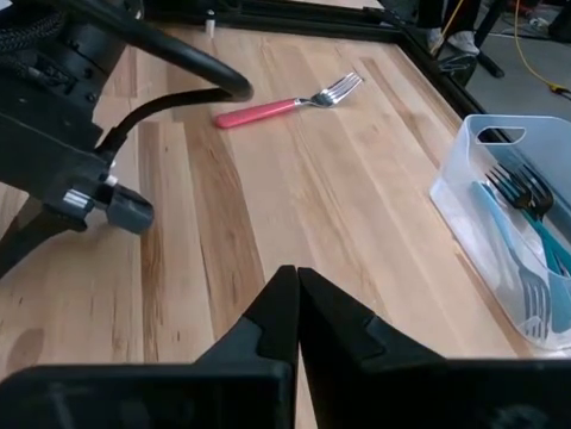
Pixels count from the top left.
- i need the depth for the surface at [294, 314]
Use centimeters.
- 7.5 centimeters
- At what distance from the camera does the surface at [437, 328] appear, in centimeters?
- 29.5 centimeters
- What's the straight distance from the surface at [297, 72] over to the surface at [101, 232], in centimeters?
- 33.9 centimeters
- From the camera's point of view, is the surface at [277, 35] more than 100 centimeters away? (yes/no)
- No
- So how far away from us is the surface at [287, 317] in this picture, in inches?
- 2.9 inches
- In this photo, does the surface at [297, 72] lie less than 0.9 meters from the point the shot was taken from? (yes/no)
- Yes
